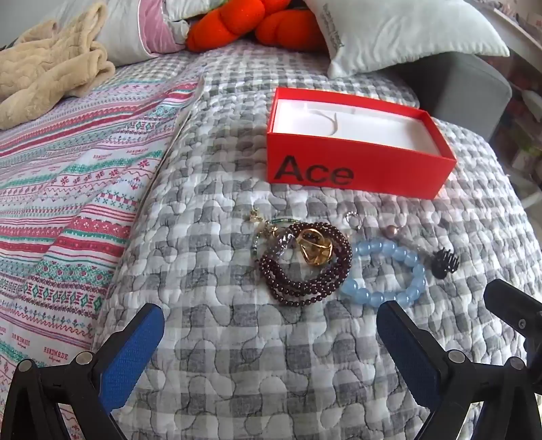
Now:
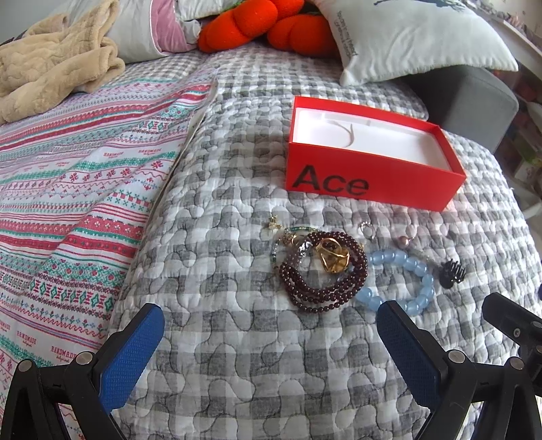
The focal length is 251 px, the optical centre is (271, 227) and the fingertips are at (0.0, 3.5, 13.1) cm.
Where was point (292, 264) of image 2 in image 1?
[272, 257]
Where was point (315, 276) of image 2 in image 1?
[297, 268]
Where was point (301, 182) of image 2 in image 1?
[284, 174]
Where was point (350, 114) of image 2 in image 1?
[334, 104]
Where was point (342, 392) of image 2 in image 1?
[327, 390]
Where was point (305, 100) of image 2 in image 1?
[287, 91]
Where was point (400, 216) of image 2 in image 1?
[388, 205]
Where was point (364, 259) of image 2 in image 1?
[348, 249]
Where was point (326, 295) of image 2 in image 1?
[307, 288]
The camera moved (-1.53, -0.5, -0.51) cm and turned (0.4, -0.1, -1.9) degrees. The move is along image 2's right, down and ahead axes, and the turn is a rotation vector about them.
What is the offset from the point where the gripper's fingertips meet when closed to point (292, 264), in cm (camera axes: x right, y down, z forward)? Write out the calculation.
In image 1: (272, 257)
Lens distortion: small
Corrected for the turn = (272, 257) rotated by (-0.4, 0.1, 1.9) degrees = (271, 259)
Disparity in x = 271 - 292 = -21 px
Pixels from centre = 271 - 271 = 0 px
Depth = (focal length * move right - pixels from centre * move ahead) / disparity = (251 * (-1.53) - 0 * (-0.51)) / (-21) = (-384.03 - 0) / (-21) = -384.03 / (-21) = 18.3 cm
Right of the camera = (x - centre x) * depth / focal length = (292 - 271) * 18.3 / 251 = 1.5 cm
Down from the camera = (y - centre y) * depth / focal length = (264 - 227) * 18.3 / 251 = 2.7 cm
Offset = (right, down, depth) - fingertips = (1.5, 2.7, 18.3) - (0.0, 3.5, 13.1) = (1.5, -0.8, 5.2) cm
Would the fingertips close on that exact spot? no
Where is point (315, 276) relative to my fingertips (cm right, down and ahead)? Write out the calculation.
In image 1: (297, 268)
Lens distortion: small
Corrected for the turn = (297, 268) rotated by (-0.4, 0.1, 1.9) degrees = (296, 271)
Disparity in x = 296 - 315 = -19 px
Pixels from centre = 296 - 271 = 25 px
Depth = (focal length * move right - pixels from centre * move ahead) / disparity = (251 * (-1.53) - 25 * (-0.51)) / (-19) = (-384.03 - (-12.75)) / (-19) = -371.28 / (-19) = 19.5 cm
Right of the camera = (x - centre x) * depth / focal length = (315 - 271) * 19.5 / 251 = 3.4 cm
Down from the camera = (y - centre y) * depth / focal length = (276 - 227) * 19.5 / 251 = 3.8 cm
Offset = (right, down, depth) - fingertips = (3.4, 3.8, 19.5) - (0.0, 3.5, 13.1) = (3.4, 0.3, 6.4) cm
Would the fingertips close on that exact spot? no
